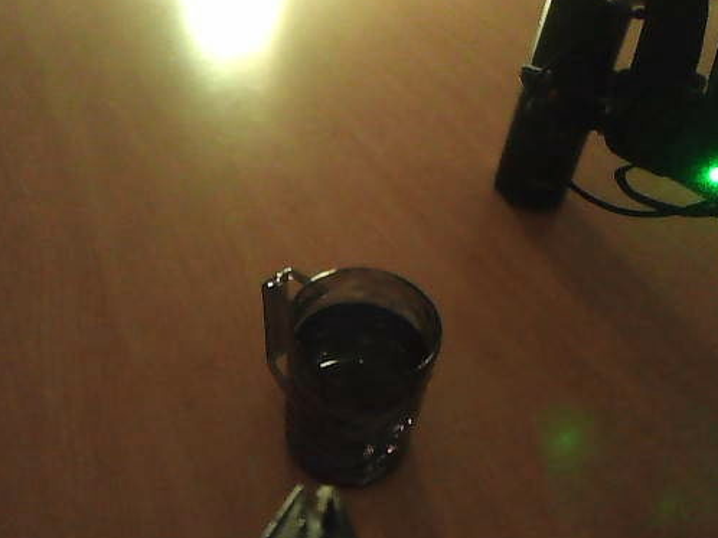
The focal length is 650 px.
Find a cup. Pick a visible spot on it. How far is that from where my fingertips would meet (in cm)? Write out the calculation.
Where the fingertips would meet: pixel (311, 512), depth ≈ 9.5 cm
Cup: pixel (355, 331), depth ≈ 35.0 cm
Forward = object depth - fingertip depth = 35.0 - 9.5 = 25.5 cm
Right of the fingertips ≈ -0.2 cm
Down from the fingertips ≈ 0.6 cm
Distance = √(forward² + right² + down²) = √(25.5² + (-0.2)² + 0.6²) = 25.5 cm
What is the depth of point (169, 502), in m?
0.341
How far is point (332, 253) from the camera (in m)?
0.500
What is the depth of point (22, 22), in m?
0.705
